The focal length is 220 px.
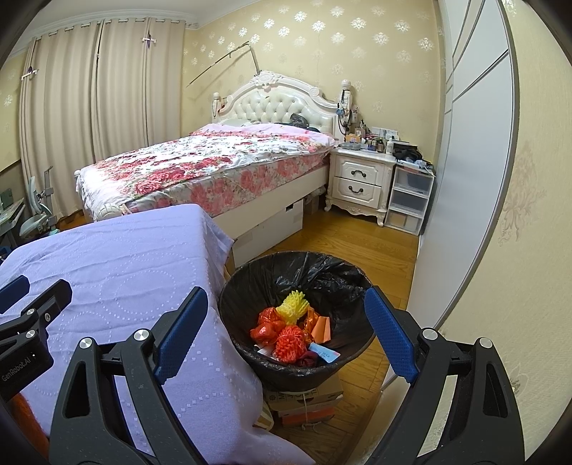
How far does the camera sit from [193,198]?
79.5cm

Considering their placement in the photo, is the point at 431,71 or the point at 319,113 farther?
the point at 319,113

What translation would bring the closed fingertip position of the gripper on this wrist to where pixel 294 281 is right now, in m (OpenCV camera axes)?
(0.014, 0.065, 0.311)

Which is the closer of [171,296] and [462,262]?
[171,296]

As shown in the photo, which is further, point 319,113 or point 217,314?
point 319,113

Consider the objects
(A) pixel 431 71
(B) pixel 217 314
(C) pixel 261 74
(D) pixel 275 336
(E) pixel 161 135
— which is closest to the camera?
(B) pixel 217 314

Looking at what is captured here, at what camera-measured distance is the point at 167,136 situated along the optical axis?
264.4cm

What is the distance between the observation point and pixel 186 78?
252.0cm

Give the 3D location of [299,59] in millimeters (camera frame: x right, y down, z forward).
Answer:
(131, -1801, 1809)

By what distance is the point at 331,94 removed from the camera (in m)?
1.832

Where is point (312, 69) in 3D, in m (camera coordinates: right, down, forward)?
(0.264, -1.640, 1.794)

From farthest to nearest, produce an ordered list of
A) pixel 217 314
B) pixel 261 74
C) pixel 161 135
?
1. pixel 161 135
2. pixel 261 74
3. pixel 217 314

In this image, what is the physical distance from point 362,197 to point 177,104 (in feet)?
9.411

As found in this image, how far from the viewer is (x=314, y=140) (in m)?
1.492

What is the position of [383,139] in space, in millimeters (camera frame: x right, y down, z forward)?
(841, -802, 1684)

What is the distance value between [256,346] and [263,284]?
129 mm

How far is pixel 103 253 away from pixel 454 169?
1.126 m

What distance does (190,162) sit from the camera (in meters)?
0.888

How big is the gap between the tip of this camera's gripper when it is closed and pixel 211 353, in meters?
0.128

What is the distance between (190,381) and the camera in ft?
0.508

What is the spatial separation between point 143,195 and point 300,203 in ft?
3.579

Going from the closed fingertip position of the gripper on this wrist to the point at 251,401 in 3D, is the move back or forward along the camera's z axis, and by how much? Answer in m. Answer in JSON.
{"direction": "forward", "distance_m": 0.053}

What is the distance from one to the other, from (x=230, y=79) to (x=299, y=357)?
10.123 ft

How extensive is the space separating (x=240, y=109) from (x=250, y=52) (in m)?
0.793

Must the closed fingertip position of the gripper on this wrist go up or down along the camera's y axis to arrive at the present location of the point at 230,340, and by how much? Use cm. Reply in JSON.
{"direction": "down", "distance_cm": 9.1}

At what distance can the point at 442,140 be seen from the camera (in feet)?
4.141

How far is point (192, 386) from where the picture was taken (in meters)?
0.150
